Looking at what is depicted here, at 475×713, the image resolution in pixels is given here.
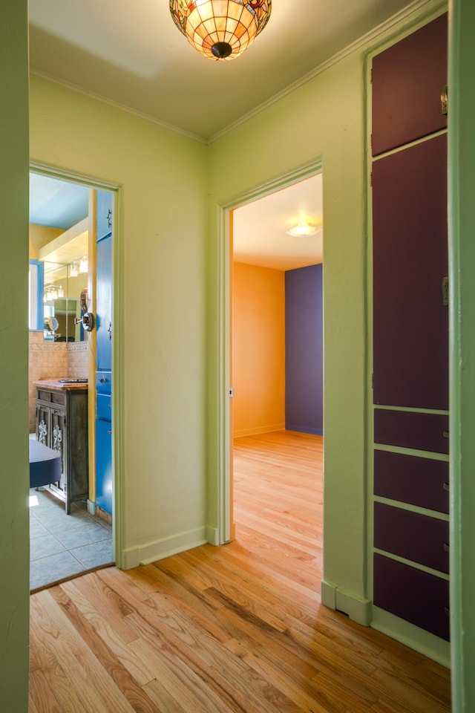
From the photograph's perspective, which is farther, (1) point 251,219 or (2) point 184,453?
(1) point 251,219

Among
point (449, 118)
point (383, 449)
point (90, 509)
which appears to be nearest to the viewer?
point (449, 118)

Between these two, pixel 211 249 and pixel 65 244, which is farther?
pixel 65 244

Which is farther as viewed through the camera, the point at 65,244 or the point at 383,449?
the point at 65,244

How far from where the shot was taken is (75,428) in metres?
3.31

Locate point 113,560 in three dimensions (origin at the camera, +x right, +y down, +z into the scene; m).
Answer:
(-0.73, 1.20, 2.46)

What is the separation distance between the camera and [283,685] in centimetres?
152

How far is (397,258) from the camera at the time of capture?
177cm

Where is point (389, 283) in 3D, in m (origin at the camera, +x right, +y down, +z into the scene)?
(0.66, -0.32, 1.80)

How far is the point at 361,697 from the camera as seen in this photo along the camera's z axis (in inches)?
57.6

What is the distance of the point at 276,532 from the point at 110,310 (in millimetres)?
1904

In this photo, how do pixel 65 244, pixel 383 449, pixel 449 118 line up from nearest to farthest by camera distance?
pixel 449 118 < pixel 383 449 < pixel 65 244

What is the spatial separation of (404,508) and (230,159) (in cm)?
221

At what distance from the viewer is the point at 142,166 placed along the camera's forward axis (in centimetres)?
249

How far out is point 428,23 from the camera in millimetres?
1660

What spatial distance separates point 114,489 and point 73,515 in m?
1.14

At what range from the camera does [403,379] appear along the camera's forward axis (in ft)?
5.77

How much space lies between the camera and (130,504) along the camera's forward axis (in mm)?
2412

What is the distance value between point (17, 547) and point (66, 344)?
4.33 meters

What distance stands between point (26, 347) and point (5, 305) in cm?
7

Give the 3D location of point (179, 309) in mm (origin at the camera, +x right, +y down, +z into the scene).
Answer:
(-366, -300, 2646)

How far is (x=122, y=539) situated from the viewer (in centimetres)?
238

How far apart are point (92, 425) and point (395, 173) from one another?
272 centimetres
